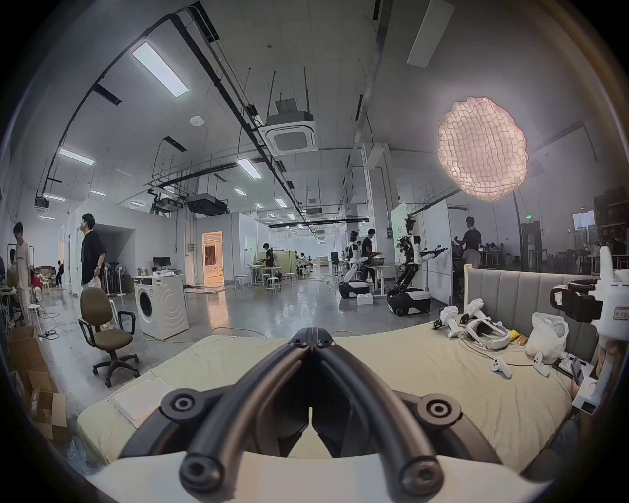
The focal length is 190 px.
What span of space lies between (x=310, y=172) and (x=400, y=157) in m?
3.94

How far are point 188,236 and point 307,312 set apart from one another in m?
6.30

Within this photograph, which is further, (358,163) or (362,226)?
(362,226)

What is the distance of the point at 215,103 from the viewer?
11.116ft

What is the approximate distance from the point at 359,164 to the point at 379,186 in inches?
57.95

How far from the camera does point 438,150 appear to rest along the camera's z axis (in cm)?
121.4

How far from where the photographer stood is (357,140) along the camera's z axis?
15.244 feet

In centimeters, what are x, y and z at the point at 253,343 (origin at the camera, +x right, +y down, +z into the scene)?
(-38.8, 57.7, 104.1)

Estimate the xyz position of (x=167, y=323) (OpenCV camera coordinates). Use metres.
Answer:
(-1.952, 0.937, 1.830)

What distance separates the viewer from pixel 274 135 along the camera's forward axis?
9.531 ft

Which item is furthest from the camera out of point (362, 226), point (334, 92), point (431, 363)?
point (362, 226)

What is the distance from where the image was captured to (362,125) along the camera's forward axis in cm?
395.3

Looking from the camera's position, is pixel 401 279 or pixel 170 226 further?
pixel 170 226

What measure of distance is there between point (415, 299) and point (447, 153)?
2.08 metres

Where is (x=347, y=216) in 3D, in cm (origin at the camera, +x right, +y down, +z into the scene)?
(140.9, -153.2, 780.5)

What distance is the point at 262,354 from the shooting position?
90.2 centimetres

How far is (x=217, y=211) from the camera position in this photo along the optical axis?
6748mm

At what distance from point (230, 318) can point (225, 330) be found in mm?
653

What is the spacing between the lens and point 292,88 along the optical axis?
136.09 inches

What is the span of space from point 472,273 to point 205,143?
291.92 inches

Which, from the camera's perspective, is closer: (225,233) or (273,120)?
(273,120)

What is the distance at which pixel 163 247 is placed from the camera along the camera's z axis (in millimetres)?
5894

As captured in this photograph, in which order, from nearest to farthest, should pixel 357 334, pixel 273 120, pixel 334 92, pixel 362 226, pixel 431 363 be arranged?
1. pixel 431 363
2. pixel 357 334
3. pixel 273 120
4. pixel 334 92
5. pixel 362 226
